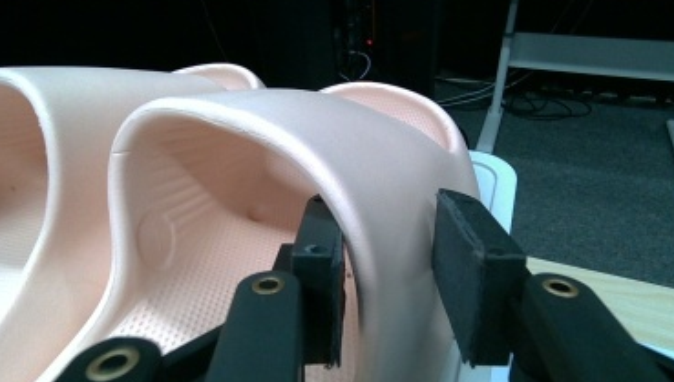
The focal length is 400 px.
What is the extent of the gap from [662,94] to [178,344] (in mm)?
2361

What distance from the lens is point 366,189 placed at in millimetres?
85

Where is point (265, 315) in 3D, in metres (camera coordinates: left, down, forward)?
(0.011, 0.019, 0.061)

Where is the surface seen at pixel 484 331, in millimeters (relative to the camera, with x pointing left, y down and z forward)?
(-28, 26, 73)

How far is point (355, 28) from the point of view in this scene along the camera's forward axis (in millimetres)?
1836

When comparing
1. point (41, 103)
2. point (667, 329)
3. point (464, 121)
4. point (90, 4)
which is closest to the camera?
point (41, 103)

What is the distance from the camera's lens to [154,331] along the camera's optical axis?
0.113 metres

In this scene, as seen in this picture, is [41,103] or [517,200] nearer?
[41,103]

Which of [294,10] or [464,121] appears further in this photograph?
[464,121]

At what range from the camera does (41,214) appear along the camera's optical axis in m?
0.175

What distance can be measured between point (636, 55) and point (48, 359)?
6.422ft

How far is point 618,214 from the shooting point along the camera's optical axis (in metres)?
1.324

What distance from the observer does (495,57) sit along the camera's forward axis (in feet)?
6.521

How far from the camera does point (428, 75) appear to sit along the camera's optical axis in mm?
1506

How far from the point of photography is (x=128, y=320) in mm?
113

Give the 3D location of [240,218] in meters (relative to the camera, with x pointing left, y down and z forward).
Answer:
(0.038, 0.011, 0.159)

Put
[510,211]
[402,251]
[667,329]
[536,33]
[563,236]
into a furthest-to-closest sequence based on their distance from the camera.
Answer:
[536,33]
[563,236]
[667,329]
[510,211]
[402,251]

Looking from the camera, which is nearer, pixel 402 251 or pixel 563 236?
pixel 402 251

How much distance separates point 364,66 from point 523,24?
0.706 meters

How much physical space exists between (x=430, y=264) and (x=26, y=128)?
175 mm

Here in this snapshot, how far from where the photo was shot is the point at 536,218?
4.427 ft

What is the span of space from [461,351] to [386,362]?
0.015 metres

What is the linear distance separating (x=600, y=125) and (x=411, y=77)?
89.0cm
